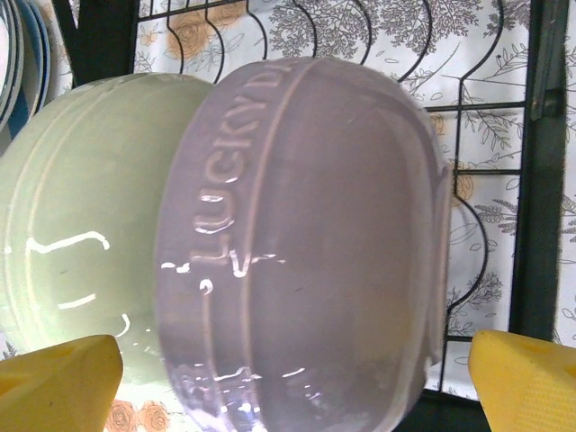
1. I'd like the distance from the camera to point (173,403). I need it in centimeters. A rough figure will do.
~29 cm
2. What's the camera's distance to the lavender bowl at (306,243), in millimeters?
~80 mm
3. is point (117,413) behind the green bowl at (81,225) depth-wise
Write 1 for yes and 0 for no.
1
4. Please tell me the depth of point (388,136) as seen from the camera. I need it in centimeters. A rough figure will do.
~9 cm
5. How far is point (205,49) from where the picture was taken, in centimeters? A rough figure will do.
~29 cm
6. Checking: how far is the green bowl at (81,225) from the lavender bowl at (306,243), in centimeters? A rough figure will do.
~7 cm
